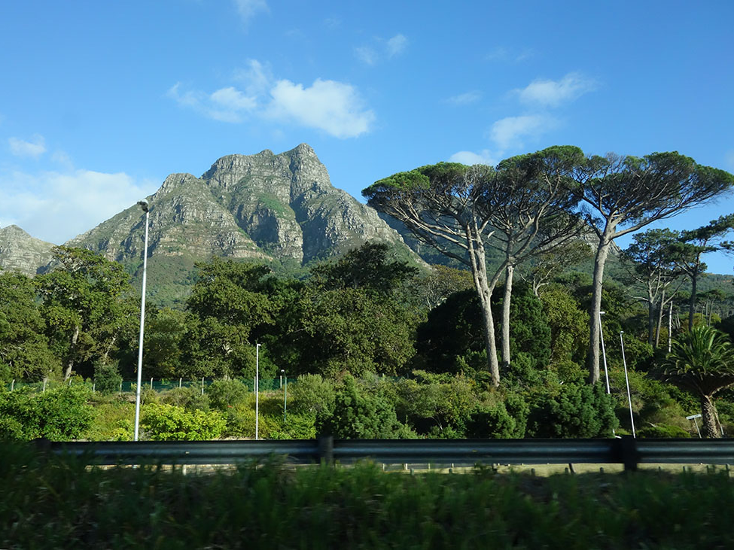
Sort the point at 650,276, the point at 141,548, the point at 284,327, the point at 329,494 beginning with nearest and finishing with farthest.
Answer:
the point at 141,548 < the point at 329,494 < the point at 284,327 < the point at 650,276

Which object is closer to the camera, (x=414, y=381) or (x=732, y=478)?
(x=732, y=478)

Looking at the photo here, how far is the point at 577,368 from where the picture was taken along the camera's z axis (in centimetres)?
4508

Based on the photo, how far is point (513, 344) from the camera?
45.1 meters

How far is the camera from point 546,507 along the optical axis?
155 inches

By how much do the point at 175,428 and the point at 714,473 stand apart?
1085 inches

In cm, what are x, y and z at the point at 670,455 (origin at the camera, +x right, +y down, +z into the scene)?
(254, 151, 477)

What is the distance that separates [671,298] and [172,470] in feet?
219

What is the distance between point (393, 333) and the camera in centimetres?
4395

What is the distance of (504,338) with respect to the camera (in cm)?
3986

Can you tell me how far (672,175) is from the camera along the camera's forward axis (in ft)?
118

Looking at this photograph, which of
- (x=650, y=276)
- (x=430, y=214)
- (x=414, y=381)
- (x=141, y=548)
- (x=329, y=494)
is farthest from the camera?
(x=650, y=276)

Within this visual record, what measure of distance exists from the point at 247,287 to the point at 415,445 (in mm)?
52946

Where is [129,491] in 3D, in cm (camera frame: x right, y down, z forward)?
(-178, 163, 431)

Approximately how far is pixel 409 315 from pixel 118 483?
44.2 m

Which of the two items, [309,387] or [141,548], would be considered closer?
[141,548]

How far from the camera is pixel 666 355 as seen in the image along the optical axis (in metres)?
27.0

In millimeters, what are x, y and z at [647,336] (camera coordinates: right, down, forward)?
(34561, 7623, 70452)

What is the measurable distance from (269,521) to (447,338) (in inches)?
1754

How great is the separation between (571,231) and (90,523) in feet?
137

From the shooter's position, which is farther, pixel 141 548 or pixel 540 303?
pixel 540 303

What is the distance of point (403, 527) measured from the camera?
3680mm

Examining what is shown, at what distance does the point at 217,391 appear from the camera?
35550mm
